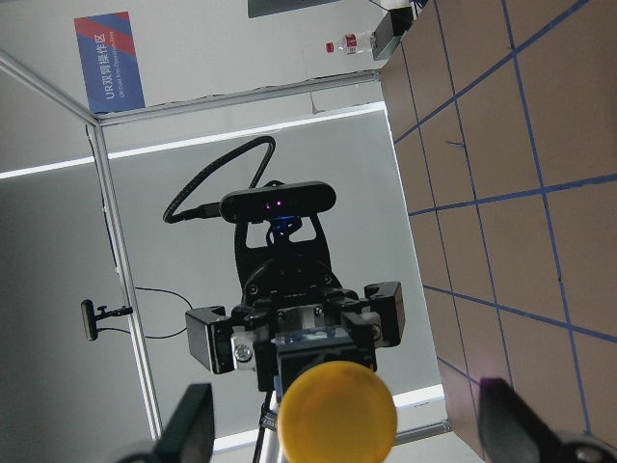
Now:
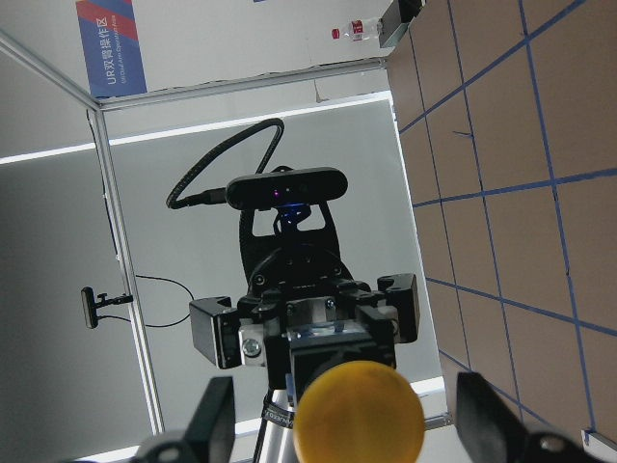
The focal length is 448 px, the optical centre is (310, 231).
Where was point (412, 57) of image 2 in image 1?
[404, 69]
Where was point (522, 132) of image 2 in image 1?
[511, 142]
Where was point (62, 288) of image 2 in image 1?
[61, 302]
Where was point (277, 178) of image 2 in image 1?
[268, 193]
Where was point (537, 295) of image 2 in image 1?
[531, 301]
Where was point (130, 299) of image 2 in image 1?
[130, 311]
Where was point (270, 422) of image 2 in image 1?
[267, 430]
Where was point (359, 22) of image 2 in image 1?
[352, 36]
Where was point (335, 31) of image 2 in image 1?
[329, 45]
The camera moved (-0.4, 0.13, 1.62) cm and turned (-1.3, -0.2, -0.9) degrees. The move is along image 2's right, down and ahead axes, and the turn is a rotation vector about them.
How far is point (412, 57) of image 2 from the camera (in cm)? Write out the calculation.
In image 1: (404, 69)
Lens distortion: small
Corrected for the turn = (404, 69) rotated by (1.3, 0.2, 0.9) degrees = (409, 59)
Shift in x = 409 − 412 = -3 px, too small to triangulate
Estimated depth ≈ 123.6 cm
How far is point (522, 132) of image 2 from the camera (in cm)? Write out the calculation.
In image 1: (511, 142)
Lens distortion: small
Corrected for the turn = (511, 142) rotated by (1.3, 0.2, 0.9) degrees = (515, 134)
Shift in x = 515 − 522 = -7 px, too small to triangulate
Estimated depth ≈ 80.7 cm
